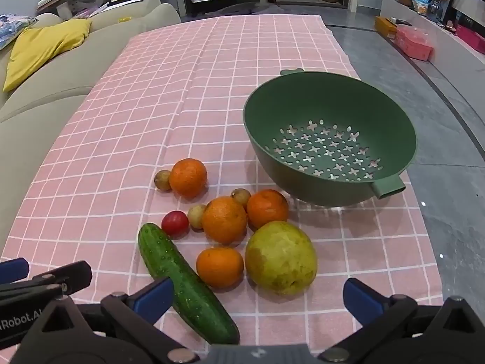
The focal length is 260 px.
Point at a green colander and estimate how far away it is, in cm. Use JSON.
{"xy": [332, 140], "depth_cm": 34.7}
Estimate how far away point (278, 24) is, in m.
0.627
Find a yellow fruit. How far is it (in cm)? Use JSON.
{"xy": [281, 260], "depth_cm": 20.3}
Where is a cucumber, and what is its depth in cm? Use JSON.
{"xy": [196, 303], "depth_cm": 21.2}
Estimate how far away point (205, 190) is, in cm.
31.3
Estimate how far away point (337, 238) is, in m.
0.274
